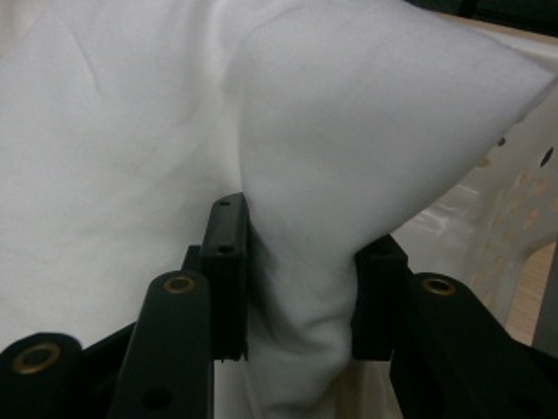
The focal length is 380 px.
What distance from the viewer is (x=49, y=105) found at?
4.48 inches

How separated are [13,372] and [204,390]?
0.092 ft

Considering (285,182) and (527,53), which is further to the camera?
(527,53)

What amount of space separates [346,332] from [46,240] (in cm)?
9.6

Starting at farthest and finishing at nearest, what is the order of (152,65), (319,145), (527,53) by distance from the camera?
(527,53) > (152,65) > (319,145)

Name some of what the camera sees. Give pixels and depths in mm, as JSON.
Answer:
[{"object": "cloth", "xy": [299, 288], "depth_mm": 83}]

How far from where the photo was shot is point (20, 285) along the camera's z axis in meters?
0.119

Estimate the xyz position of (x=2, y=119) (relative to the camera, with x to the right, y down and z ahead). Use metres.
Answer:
(-0.088, -0.029, 0.114)

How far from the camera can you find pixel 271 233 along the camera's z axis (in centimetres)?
8.7

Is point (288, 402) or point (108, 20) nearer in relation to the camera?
point (288, 402)

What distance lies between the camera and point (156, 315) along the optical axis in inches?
2.38

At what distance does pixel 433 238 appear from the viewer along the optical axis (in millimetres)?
200

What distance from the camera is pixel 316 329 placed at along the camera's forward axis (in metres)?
0.082

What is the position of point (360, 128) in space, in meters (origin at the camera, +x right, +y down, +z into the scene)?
(0.016, -0.016, 0.075)

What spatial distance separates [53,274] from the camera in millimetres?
116

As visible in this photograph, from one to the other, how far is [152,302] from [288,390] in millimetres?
40

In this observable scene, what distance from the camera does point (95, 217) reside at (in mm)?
113

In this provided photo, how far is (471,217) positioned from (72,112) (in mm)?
192
